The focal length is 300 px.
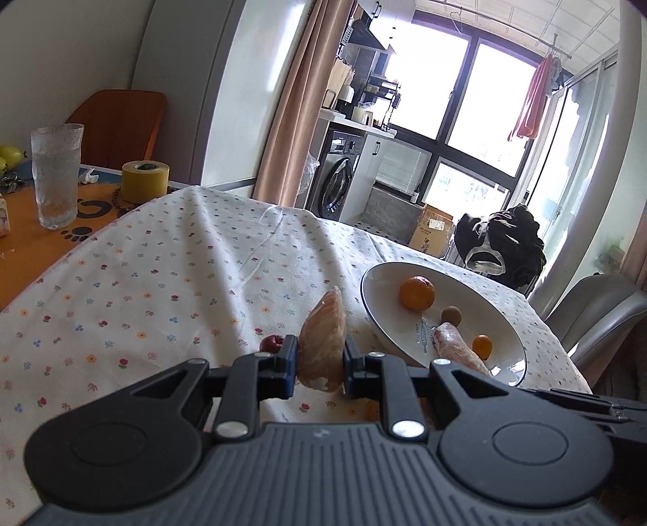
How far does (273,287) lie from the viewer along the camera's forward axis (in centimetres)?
30.6

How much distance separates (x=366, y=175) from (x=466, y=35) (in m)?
1.751

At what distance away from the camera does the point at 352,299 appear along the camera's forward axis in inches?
12.69

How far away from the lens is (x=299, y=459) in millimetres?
50

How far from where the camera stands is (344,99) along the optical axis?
74.18 inches

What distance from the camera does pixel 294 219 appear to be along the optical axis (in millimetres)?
487

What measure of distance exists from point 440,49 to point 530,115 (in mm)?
1238

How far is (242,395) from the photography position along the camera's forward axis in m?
0.074

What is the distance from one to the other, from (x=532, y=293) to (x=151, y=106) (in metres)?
1.718

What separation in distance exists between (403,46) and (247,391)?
3021mm

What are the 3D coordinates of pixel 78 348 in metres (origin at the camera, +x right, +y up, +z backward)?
(-0.176, -0.057, -0.160)

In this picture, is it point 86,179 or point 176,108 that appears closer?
point 86,179

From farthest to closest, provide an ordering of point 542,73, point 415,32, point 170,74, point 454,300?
point 415,32
point 542,73
point 170,74
point 454,300

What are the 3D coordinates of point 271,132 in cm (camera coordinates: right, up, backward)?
(-19.1, 53.6, -107.9)

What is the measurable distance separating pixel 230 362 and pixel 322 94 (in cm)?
122.5

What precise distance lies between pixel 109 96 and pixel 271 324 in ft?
3.680

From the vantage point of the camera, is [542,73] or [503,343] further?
[542,73]

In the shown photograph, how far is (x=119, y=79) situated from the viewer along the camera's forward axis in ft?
2.660

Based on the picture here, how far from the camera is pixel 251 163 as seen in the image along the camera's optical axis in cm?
108.7

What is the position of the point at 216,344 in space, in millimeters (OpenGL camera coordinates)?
(-80, -57, -217)

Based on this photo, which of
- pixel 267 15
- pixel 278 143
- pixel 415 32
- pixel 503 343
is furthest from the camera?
pixel 415 32

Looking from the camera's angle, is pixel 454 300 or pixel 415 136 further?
pixel 415 136

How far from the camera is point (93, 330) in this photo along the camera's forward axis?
0.588ft
